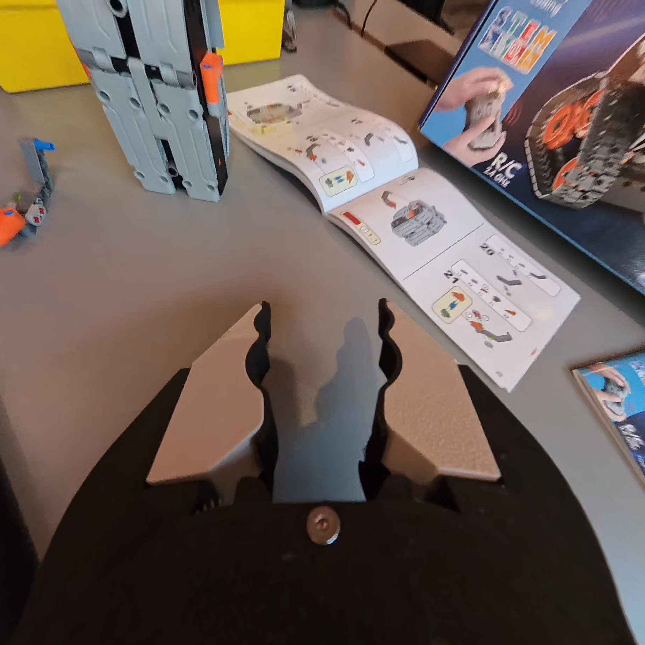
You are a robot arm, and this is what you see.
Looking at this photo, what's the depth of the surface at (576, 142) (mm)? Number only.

209

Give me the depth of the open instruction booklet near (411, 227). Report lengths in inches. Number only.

9.0

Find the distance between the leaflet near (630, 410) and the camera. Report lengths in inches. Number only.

7.2

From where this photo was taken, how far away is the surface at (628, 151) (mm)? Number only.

195

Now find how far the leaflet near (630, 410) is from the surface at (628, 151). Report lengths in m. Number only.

0.178

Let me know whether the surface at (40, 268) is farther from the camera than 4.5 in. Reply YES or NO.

YES

